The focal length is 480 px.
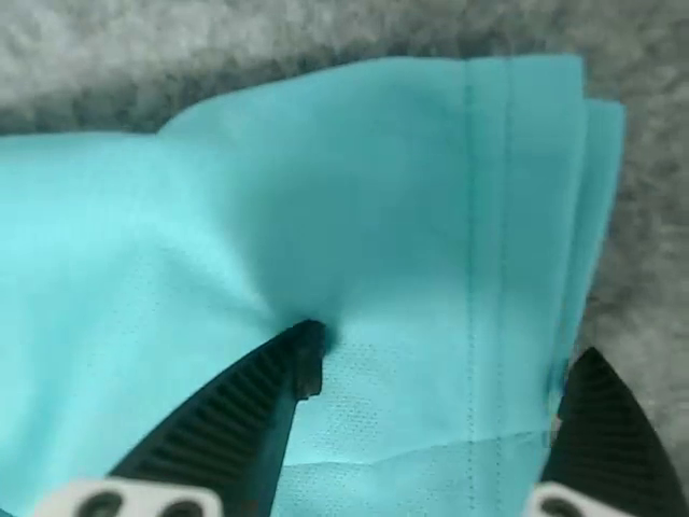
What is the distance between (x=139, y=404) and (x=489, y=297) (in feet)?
0.293

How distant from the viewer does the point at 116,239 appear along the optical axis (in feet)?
0.345

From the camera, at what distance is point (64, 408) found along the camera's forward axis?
0.402 ft

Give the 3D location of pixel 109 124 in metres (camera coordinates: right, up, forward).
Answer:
(-0.049, 0.027, 0.097)

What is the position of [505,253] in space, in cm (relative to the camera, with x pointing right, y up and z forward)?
(3.2, 0.1, 10.3)

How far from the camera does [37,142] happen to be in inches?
3.87

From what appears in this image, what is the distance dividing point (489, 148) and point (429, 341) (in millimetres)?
46

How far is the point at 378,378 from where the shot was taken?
0.119 m

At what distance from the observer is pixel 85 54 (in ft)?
0.298

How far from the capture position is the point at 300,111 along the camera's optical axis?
93mm

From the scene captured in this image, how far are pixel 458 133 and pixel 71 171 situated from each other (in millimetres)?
78

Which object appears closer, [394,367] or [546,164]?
[546,164]

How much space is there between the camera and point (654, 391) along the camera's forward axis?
129 mm

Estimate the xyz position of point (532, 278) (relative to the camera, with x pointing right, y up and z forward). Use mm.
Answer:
(38, -4, 104)

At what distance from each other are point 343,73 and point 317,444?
9.1 centimetres

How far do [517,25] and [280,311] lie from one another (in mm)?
76

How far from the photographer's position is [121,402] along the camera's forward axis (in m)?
0.122

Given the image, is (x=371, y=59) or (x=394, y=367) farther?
(x=394, y=367)

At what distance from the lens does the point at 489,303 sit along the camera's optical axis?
10.8 centimetres

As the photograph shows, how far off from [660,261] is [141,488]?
4.43 inches

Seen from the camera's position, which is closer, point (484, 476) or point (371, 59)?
point (371, 59)
